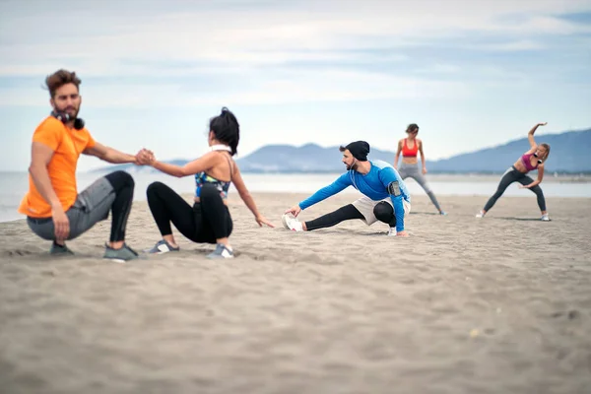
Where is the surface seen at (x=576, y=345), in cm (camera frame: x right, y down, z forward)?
(183, 97, 404)

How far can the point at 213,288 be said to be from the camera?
4711 millimetres

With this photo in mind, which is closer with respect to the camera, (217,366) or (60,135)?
(217,366)

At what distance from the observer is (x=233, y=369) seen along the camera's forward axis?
11.1 ft

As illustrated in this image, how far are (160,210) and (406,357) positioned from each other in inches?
120

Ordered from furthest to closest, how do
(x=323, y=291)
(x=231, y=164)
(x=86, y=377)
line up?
(x=231, y=164)
(x=323, y=291)
(x=86, y=377)

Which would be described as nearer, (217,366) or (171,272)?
(217,366)

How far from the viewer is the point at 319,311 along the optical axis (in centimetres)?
434

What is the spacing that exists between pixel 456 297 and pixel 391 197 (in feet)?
12.0

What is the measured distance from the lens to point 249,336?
384 cm

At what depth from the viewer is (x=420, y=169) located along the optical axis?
44.3 feet

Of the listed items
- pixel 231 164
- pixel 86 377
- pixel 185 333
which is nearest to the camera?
pixel 86 377

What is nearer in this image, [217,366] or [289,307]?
[217,366]

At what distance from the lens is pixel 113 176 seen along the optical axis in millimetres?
5324

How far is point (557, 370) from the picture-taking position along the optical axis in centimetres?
362

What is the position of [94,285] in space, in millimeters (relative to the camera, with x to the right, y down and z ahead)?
(-1504, 658, 4621)

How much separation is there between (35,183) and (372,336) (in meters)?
2.87

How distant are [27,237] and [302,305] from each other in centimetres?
455

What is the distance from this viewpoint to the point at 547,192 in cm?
2744

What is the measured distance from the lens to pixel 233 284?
484 cm

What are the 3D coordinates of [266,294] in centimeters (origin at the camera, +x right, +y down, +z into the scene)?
(-22, 73, 466)

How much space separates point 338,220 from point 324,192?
0.58 metres

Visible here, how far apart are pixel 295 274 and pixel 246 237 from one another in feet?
8.54
